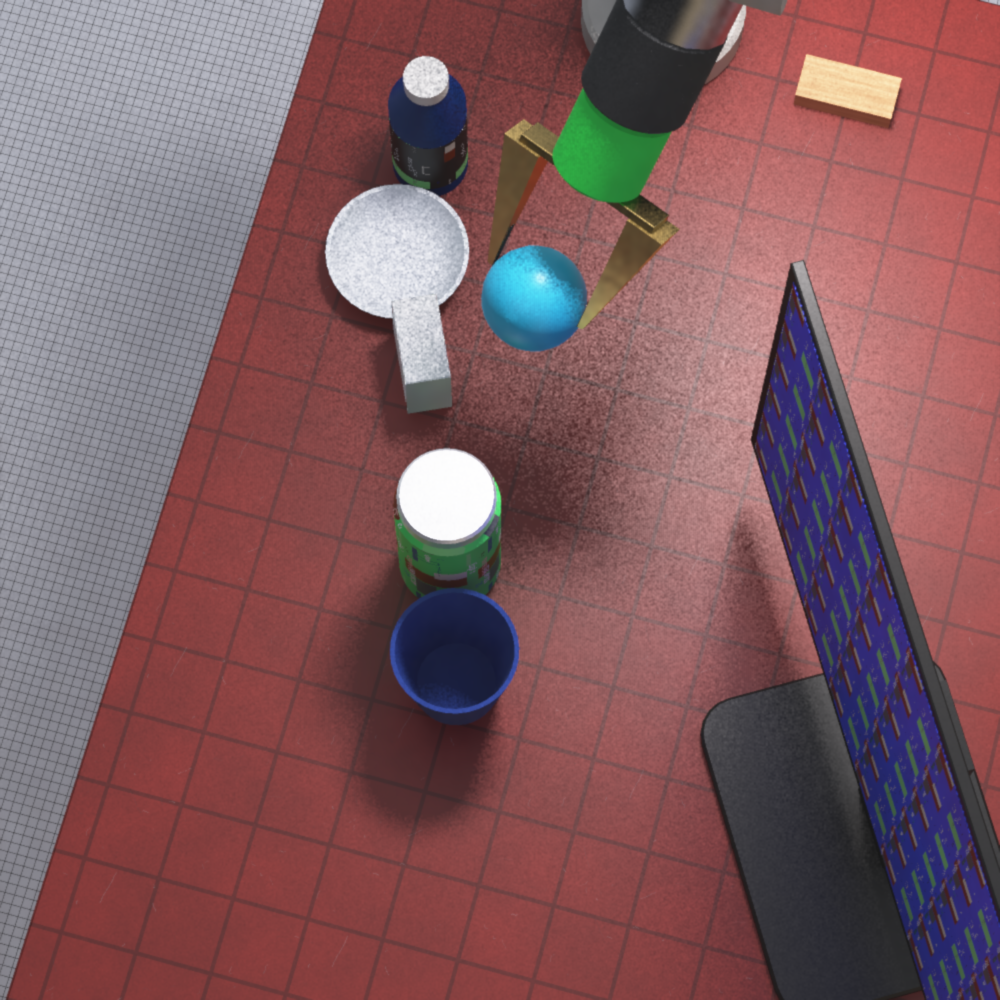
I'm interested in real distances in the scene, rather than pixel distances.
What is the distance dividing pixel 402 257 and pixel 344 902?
17.88 inches

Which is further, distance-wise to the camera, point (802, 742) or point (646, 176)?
point (802, 742)

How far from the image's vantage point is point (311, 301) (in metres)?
2.302

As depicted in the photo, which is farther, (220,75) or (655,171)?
(220,75)

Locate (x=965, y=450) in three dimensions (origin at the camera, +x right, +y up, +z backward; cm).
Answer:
(31.9, 3.4, -226.9)

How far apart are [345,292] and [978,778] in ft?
1.780

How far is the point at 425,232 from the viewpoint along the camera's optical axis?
2312mm

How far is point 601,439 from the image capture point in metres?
2.272

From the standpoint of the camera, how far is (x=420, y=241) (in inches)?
90.99

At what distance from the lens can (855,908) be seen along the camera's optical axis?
216.6 cm

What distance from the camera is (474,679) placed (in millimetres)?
2218

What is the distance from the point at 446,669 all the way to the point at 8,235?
112.0cm

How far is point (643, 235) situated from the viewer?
200.4 cm

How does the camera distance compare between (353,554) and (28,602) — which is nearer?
(353,554)

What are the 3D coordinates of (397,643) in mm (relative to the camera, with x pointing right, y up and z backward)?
(-66, -93, -2148)

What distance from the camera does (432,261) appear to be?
2.307m

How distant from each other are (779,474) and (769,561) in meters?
0.147
